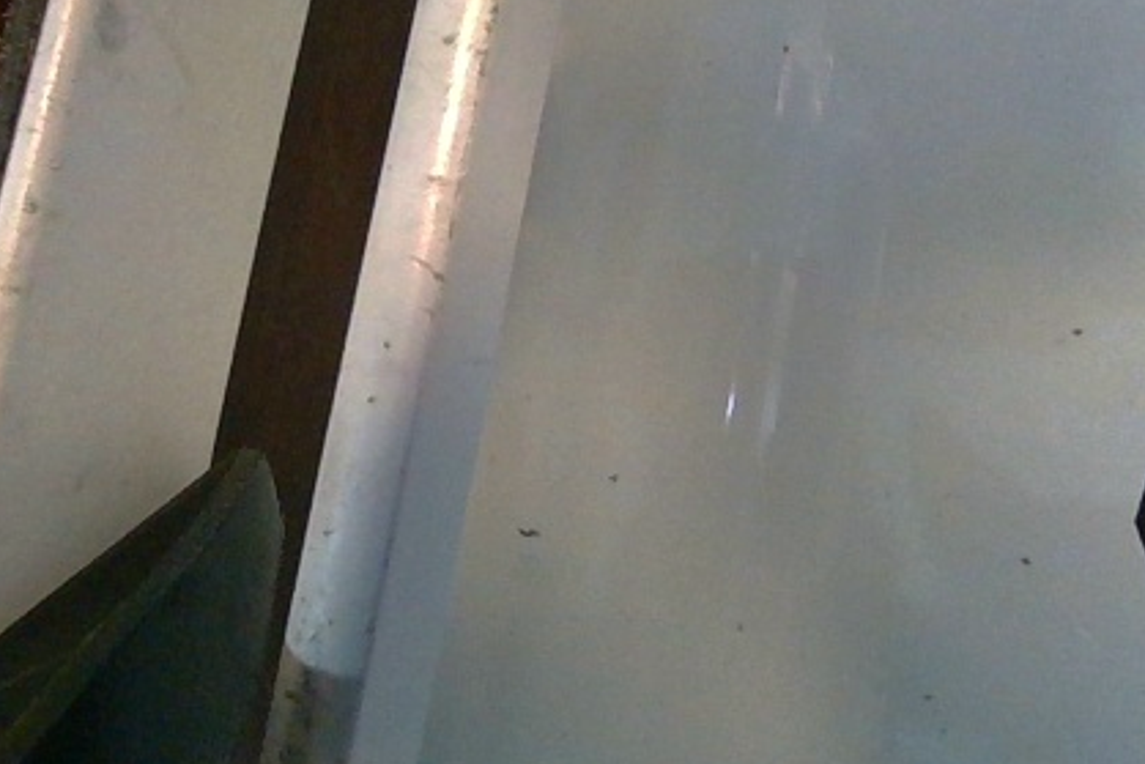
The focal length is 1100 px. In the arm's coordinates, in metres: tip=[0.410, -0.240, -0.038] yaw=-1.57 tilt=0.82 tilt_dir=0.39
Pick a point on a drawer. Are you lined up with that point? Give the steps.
Drawer: at (130, 146)
Going straight down, the gripper lands at: (875, 511)
Gap right in the picture ≈ -0.037 m
Gap up in the picture ≈ 0.026 m
Picture right, in the arm's axes = (cos(yaw), sin(yaw)) = (cos(-1.57), sin(-1.57)) = (0.001, -1.000)
Picture up, in the arm's axes = (-sin(yaw), cos(yaw)) = (1.000, 0.001)
Move = gap right × picture right + gap up × picture up = -0.037 × (0.001, -1.000) + 0.026 × (1.000, 0.001) = (0.026, 0.037) m
Goal = tip + move = (0.410, -0.240) + (0.026, 0.037) = (0.436, -0.203) m
Length of the move = √(0.026² + 0.037²) = 0.045 m
Lined up (within 0.02 m)? 0.045 ≥ 0.02, so no
